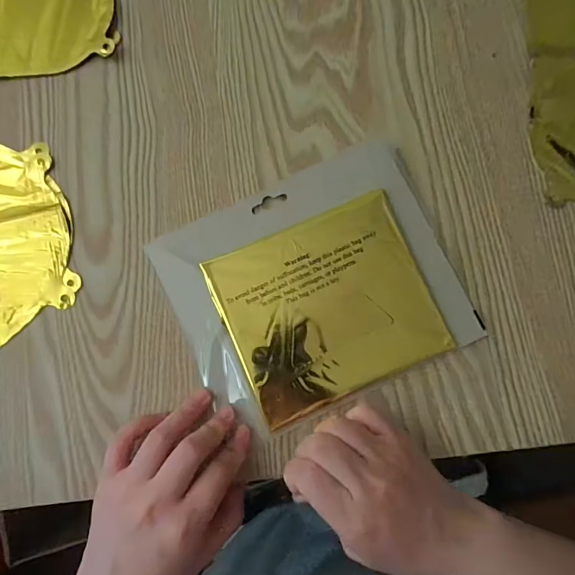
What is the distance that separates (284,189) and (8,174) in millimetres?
210

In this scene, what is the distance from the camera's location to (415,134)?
12.90 inches

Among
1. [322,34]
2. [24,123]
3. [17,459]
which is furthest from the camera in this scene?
[322,34]

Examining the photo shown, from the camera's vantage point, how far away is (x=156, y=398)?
0.28 metres

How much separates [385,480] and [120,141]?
297mm

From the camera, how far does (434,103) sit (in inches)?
13.21

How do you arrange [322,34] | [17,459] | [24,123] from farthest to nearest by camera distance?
[322,34] → [24,123] → [17,459]

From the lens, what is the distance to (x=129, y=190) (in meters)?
0.30

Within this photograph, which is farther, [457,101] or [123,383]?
[457,101]

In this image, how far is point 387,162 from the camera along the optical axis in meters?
0.32

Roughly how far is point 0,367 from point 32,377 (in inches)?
0.95

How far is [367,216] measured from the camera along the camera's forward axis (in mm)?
303

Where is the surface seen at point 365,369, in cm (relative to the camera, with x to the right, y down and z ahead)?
(5.3, 5.7, 29.2)

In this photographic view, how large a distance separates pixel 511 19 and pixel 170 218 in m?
0.32

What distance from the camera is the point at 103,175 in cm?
30.5

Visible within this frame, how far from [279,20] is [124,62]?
13.0 cm

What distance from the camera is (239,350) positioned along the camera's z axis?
28.7 centimetres

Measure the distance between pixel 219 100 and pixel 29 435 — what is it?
283 mm

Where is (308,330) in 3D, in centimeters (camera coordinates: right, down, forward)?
(1.4, 3.0, 29.2)

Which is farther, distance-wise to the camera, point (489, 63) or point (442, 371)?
point (489, 63)

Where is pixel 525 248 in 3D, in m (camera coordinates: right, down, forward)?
(0.172, -0.029, 0.320)

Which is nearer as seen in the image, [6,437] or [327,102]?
[6,437]

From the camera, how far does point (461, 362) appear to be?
30.0 centimetres
